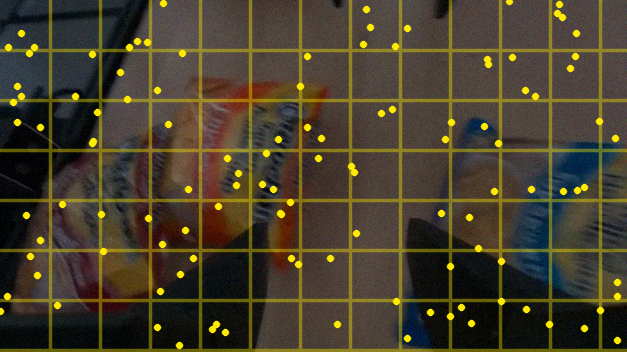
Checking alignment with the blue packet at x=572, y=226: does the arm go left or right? Right
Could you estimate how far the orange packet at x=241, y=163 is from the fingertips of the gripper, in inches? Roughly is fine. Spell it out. Five inches
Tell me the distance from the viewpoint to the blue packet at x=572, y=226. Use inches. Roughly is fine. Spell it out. Seven inches
